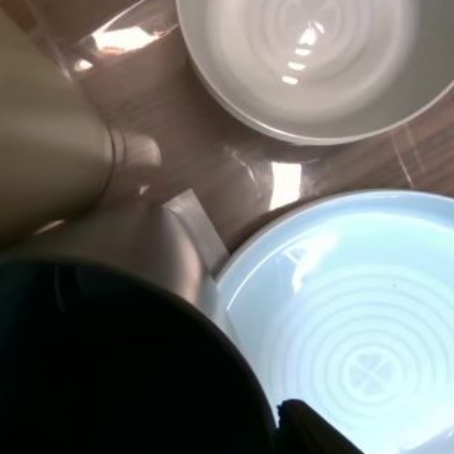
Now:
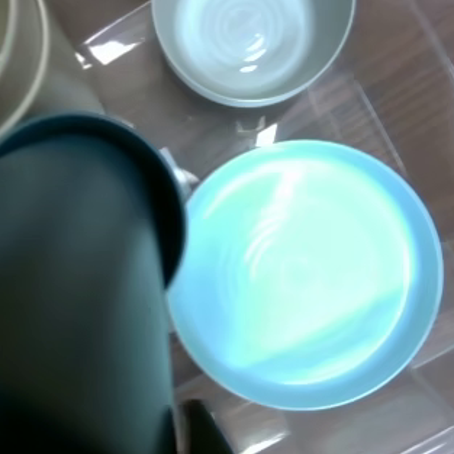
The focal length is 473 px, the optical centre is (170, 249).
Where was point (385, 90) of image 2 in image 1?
out of view
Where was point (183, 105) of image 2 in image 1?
[216, 129]
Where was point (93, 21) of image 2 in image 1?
[91, 10]
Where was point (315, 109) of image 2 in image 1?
[406, 137]
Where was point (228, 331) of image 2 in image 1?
hidden
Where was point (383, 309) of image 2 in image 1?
out of view
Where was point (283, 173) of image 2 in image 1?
[360, 232]
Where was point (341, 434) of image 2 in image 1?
out of view
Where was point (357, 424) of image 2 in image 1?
out of view
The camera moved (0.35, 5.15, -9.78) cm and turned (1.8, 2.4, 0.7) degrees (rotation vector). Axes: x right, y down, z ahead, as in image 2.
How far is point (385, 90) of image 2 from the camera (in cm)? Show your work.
Match in image 1: out of view, so can't triangulate
Depth by eye ≈ 34.6 cm
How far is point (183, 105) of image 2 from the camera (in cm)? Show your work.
Match in image 1: (216, 129)
Lens distortion: small
With the camera's turn undone = (216, 129) rotated by (-1.8, -2.4, -0.7) degrees = (194, 145)
Parallax in y = 145 - 105 = 40 px
Pixels from centre = 145 - 249 = -104 px
Depth = (focal length · move down - pixels from centre · move ahead) / parallax = (473 · 5.15 - (-104) · (-9.78)) / 40 = (2435.95 - 1017.12) / 40 = 1418.83 / 40 = 35.5 cm
